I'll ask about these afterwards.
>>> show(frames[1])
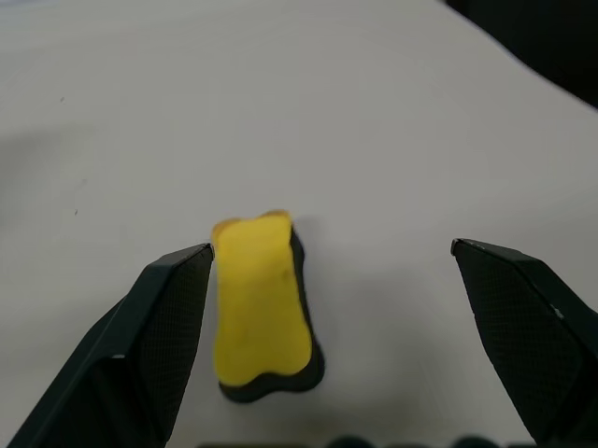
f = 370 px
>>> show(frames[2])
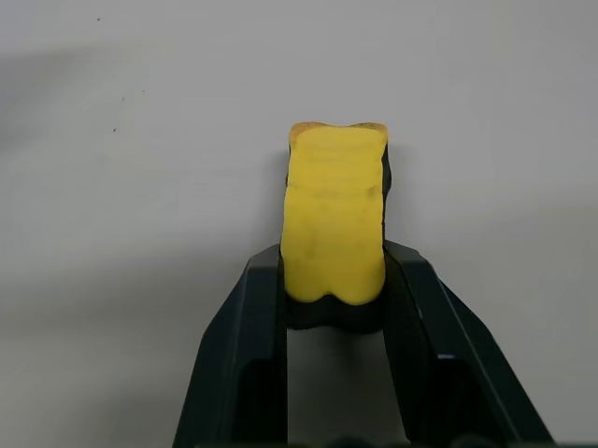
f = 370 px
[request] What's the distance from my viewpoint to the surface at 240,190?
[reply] Roughly 12.4 cm from the viewpoint.
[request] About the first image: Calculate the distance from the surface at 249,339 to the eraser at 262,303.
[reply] Close to 1.3 cm.
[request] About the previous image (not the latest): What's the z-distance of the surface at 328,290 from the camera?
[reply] 15.6 cm.
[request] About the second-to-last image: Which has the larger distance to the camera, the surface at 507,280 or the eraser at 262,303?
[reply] The eraser at 262,303 is more distant.
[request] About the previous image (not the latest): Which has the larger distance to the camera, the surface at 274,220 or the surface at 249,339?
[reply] I think the surface at 274,220.
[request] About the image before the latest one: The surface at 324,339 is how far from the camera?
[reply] It's about 14.6 cm away.
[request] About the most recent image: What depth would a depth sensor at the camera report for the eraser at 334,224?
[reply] Estimated at 9.0 cm.
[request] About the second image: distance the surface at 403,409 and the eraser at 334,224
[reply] Estimated: 4.2 cm.
